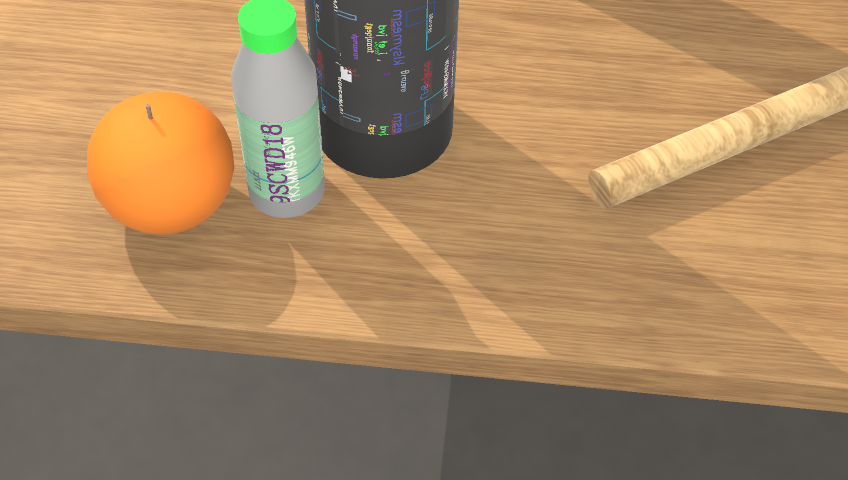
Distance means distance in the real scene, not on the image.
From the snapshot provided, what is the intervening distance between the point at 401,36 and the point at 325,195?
0.13 meters

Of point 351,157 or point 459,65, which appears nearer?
point 351,157

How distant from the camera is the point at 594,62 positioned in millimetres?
840

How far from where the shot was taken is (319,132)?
0.72 metres

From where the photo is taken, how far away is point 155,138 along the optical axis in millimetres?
693

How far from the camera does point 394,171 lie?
30.41 inches

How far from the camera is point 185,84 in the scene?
0.82 meters

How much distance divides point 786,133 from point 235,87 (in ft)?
1.14

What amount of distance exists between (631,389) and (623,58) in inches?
9.52

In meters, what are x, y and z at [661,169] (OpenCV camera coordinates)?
(0.143, -0.042, 0.756)

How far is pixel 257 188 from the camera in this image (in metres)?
0.74

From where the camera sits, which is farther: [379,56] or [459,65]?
[459,65]

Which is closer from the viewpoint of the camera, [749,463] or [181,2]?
[181,2]

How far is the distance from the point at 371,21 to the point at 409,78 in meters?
0.05

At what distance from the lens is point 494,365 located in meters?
0.71

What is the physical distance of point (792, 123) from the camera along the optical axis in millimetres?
786

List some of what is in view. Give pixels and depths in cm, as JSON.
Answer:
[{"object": "bottle", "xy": [277, 111], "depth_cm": 68.3}]

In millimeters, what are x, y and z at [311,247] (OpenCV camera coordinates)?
(-67, 4, 744)
